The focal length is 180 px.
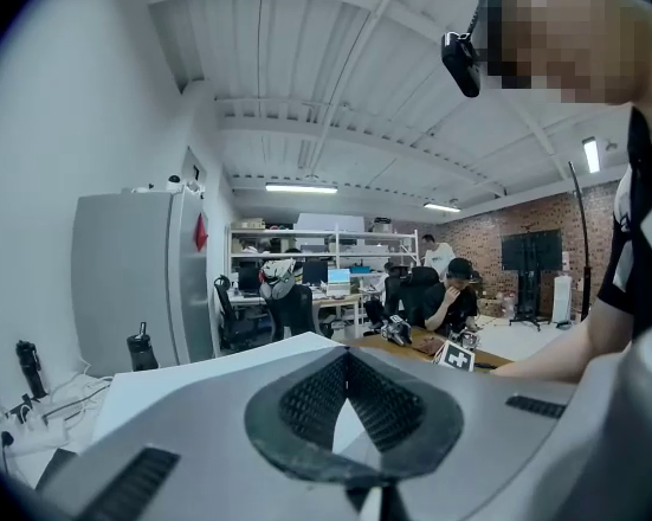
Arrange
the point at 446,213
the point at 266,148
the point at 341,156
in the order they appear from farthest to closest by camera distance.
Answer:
the point at 446,213, the point at 341,156, the point at 266,148

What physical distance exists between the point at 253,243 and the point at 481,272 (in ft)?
17.831

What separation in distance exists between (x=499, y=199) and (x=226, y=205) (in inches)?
231.59

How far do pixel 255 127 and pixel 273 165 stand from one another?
44.94 inches

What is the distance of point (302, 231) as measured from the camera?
330.2 centimetres

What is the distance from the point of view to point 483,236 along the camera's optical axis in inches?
136.58

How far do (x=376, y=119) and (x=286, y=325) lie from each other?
2.478 meters

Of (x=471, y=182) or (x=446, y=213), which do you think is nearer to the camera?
(x=471, y=182)

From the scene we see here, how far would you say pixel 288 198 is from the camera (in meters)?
3.660

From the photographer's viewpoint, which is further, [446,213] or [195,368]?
[446,213]

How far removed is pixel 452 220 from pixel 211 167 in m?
5.542

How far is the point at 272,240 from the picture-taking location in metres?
3.813

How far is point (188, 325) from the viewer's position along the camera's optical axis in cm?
62.1

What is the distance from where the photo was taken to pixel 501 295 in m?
2.791

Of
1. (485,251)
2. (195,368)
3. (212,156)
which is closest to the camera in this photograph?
(195,368)

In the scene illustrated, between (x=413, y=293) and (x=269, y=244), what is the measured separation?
10.266 feet

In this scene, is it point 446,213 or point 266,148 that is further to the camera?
point 446,213

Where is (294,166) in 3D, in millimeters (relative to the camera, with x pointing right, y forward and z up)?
(-579, 2916, 1639)

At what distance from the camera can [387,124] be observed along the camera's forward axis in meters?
1.830

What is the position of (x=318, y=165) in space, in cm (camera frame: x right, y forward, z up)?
(-14.5, 288.9, 164.8)

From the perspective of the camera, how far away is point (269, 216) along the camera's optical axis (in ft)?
13.447

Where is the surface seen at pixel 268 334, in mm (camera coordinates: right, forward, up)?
(-815, 2341, -1019)

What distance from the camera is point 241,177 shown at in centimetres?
317.4
